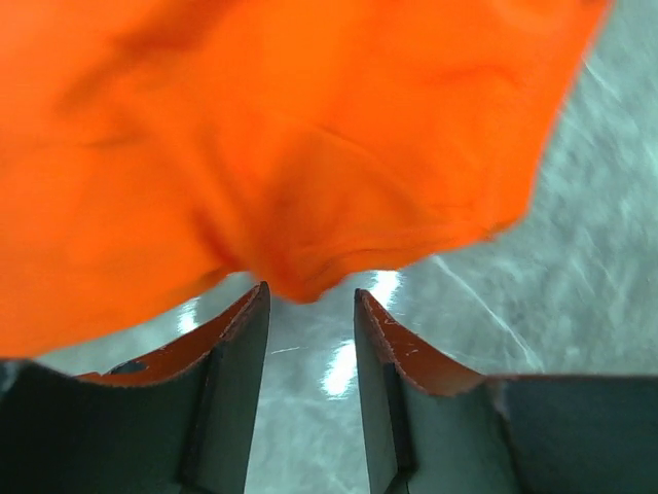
Q: Find the distance between the spot at column 374, row 372 and the spot at column 379, row 341. Use mm. Roughly is fine. Return JSON.
A: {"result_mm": 9}
Q: What's the depth to the spot at column 379, row 341 (mm)? Roughly is fine. Return JSON.
A: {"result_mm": 94}
Q: How far back from the lens is the spot at column 612, row 216 (mm)? Roughly is fine. Return JSON.
A: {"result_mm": 227}
Q: How far into the scene is the spot at column 586, row 459, counting from the camera (mm)? Roughly is fine. Return JSON.
A: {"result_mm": 30}
